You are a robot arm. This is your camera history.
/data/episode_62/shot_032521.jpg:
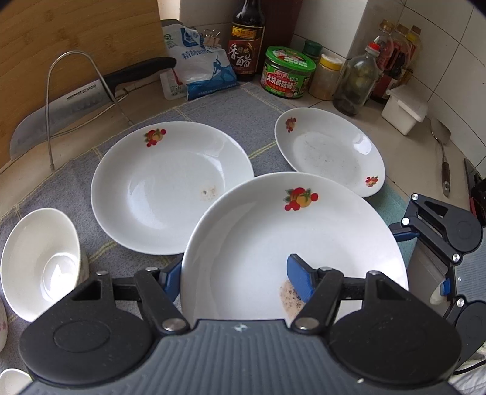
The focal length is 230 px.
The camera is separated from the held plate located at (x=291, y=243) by 6.7 in.
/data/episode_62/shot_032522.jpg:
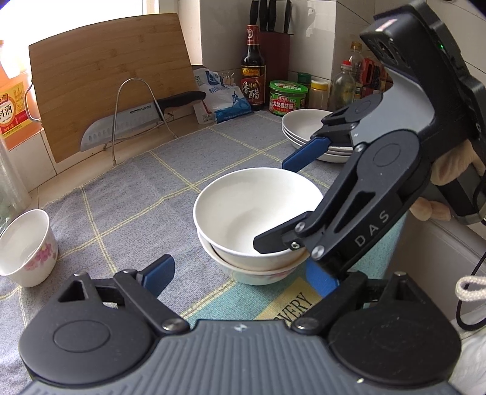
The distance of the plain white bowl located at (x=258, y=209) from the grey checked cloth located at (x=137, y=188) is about 8.2 in.
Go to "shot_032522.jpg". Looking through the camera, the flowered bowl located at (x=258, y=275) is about 6.4 in away.
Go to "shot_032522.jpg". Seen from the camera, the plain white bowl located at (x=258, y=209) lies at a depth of 9.1 in.
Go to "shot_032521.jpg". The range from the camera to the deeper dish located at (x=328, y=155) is 12.9 in.
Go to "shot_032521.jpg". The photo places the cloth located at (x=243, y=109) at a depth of 14.6 in.
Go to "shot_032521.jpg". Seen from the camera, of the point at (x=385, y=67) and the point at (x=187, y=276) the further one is the point at (x=385, y=67).
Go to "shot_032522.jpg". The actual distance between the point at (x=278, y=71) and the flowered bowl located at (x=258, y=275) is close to 24.3 in.
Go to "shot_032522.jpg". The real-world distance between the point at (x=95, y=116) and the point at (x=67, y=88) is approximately 3.5 in.
